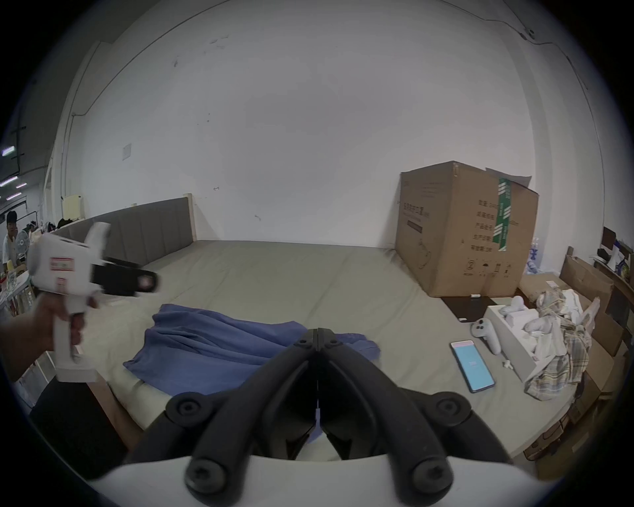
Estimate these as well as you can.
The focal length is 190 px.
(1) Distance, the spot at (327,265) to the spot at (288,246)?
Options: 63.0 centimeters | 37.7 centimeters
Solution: 37.7 centimeters
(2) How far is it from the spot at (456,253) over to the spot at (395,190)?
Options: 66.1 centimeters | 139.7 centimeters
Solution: 66.1 centimeters
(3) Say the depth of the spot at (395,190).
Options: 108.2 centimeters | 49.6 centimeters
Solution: 108.2 centimeters
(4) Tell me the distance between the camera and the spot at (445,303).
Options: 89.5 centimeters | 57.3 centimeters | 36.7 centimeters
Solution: 57.3 centimeters
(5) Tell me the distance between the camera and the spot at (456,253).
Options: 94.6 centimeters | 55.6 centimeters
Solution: 55.6 centimeters
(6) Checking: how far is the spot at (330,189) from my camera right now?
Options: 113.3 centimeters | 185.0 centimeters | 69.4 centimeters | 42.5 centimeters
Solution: 113.3 centimeters
